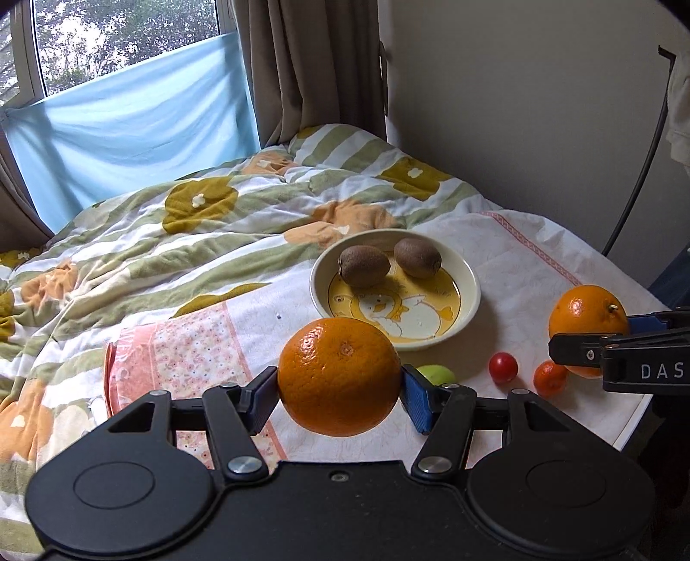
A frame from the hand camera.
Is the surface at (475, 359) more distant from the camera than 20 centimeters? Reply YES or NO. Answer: YES.
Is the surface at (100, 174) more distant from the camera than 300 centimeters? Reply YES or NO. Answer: NO.
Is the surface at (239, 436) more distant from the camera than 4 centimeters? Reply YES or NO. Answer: YES.
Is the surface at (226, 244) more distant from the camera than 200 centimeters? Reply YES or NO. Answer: NO.
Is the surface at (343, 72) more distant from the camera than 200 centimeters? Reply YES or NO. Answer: NO.
